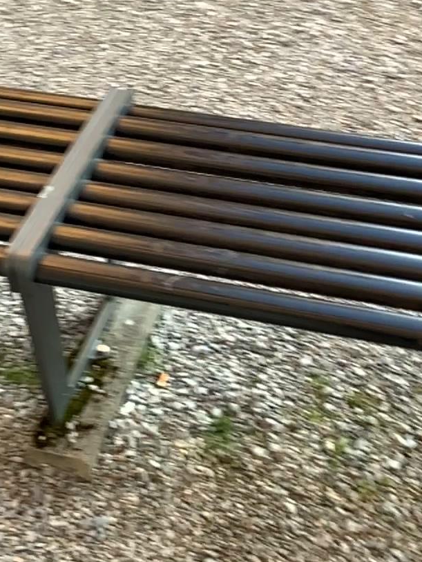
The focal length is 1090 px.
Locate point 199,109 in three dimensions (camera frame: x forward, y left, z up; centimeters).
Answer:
(290, 3, 46)

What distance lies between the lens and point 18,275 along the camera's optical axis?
1.68 meters

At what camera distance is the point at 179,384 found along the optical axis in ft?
6.99

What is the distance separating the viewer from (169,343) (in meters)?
2.20

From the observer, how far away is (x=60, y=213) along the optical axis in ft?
5.72

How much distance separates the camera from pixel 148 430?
80.4 inches

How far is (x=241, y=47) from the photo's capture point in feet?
10.4

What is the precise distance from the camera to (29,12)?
3.37 meters

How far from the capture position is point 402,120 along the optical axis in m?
2.83

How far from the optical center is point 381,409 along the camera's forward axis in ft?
6.83
